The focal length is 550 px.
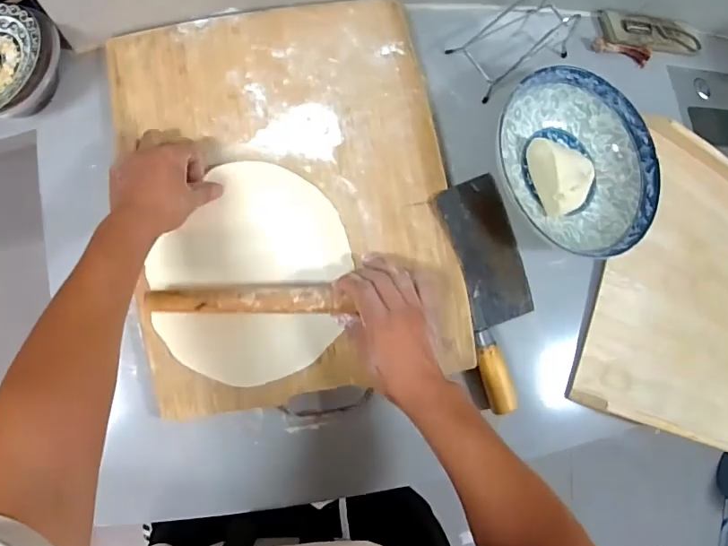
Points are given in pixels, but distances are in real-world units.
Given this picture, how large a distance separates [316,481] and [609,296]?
43.4 cm

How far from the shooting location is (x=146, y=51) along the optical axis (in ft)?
1.88

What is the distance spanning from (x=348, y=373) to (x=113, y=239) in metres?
0.29

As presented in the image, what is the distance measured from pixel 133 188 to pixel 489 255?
0.39m

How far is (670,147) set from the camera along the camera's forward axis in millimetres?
695

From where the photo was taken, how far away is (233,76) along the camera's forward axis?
0.59 metres

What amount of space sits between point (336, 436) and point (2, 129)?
548 millimetres

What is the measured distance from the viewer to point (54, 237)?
21.99 inches

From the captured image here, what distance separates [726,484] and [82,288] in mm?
1990

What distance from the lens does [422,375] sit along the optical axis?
512 mm

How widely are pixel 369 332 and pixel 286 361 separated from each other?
10.7 cm

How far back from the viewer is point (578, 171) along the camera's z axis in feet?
2.04

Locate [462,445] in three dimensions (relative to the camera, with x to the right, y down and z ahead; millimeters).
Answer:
(92, 153, 474)

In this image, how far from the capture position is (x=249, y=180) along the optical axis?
1.905ft

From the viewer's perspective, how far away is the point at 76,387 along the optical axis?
31.8 cm

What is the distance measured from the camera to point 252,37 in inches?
23.54

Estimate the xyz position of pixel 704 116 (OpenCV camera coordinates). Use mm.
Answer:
(662, -307, 878)

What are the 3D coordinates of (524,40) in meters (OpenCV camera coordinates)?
(0.234, -0.326, 0.706)
